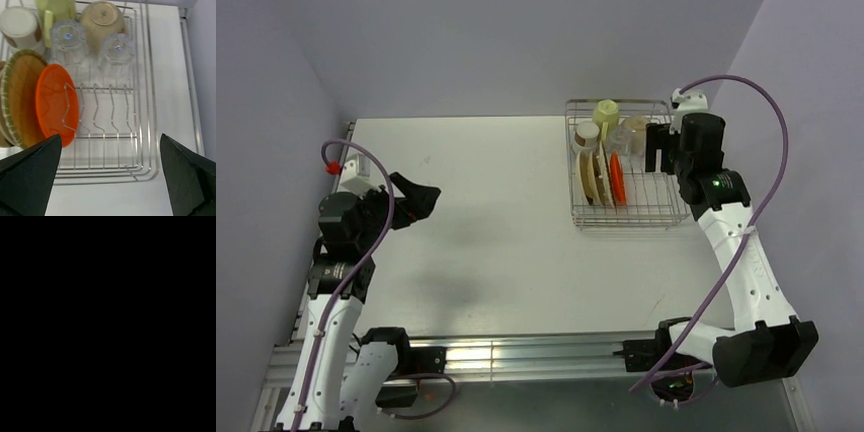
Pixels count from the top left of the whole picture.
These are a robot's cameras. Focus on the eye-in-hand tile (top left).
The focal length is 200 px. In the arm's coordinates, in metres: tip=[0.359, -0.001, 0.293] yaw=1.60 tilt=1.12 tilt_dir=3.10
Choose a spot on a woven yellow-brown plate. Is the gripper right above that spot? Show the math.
Woven yellow-brown plate: pixel (21, 97)
Going straight down, the gripper lands at: (98, 155)
Error right in the image ≈ -0.122 m
Error up in the image ≈ 0.080 m
Image right, in the arm's axes = (cos(yaw), sin(yaw)) = (cos(1.60), sin(1.60)) = (-0.029, 1.000)
Image up, in the arm's axes = (-sin(yaw), cos(yaw)) = (-1.000, -0.029)
Move = error right × image right + error up × image up = -0.122 × (-0.029, 1.000) + 0.080 × (-1.000, -0.029) = (-0.076, -0.124) m
New position = tip + move = (0.359, -0.001) + (-0.076, -0.124) = (0.283, -0.125) m
Length of the move = √((-0.076)² + (-0.124)²) = 0.145 m
Lined up (within 0.02 m)? 0.145 ≥ 0.02, so no
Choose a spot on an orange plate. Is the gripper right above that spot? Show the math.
Orange plate: pixel (56, 104)
Going straight down, the gripper lands at: (98, 155)
Error right in the image ≈ -0.081 m
Error up in the image ≈ 0.086 m
Image right, in the arm's axes = (cos(yaw), sin(yaw)) = (cos(1.60), sin(1.60)) = (-0.029, 1.000)
Image up, in the arm's axes = (-sin(yaw), cos(yaw)) = (-1.000, -0.029)
Move = error right × image right + error up × image up = -0.081 × (-0.029, 1.000) + 0.086 × (-1.000, -0.029) = (-0.084, -0.083) m
New position = tip + move = (0.359, -0.001) + (-0.084, -0.083) = (0.275, -0.084) m
Length of the move = √((-0.084)² + (-0.083)²) = 0.118 m
Lined up (within 0.02 m)? 0.118 ≥ 0.02, so no
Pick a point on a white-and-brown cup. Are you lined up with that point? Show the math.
White-and-brown cup: pixel (19, 25)
Going straight down, the gripper lands at: (98, 155)
Error right in the image ≈ -0.149 m
Error up in the image ≈ 0.220 m
Image right, in the arm's axes = (cos(yaw), sin(yaw)) = (cos(1.60), sin(1.60)) = (-0.029, 1.000)
Image up, in the arm's axes = (-sin(yaw), cos(yaw)) = (-1.000, -0.029)
Move = error right × image right + error up × image up = -0.149 × (-0.029, 1.000) + 0.220 × (-1.000, -0.029) = (-0.216, -0.155) m
New position = tip + move = (0.359, -0.001) + (-0.216, -0.155) = (0.143, -0.156) m
Length of the move = √((-0.216)² + (-0.155)²) = 0.266 m
Lined up (within 0.02 m)? 0.266 ≥ 0.02, so no
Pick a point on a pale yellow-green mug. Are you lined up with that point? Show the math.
Pale yellow-green mug: pixel (54, 10)
Going straight down, the gripper lands at: (98, 155)
Error right in the image ≈ -0.092 m
Error up in the image ≈ 0.258 m
Image right, in the arm's axes = (cos(yaw), sin(yaw)) = (cos(1.60), sin(1.60)) = (-0.029, 1.000)
Image up, in the arm's axes = (-sin(yaw), cos(yaw)) = (-1.000, -0.029)
Move = error right × image right + error up × image up = -0.092 × (-0.029, 1.000) + 0.258 × (-1.000, -0.029) = (-0.255, -0.099) m
New position = tip + move = (0.359, -0.001) + (-0.255, -0.099) = (0.104, -0.100) m
Length of the move = √((-0.255)² + (-0.099)²) = 0.274 m
Lined up (within 0.02 m)? 0.274 ≥ 0.02, so no
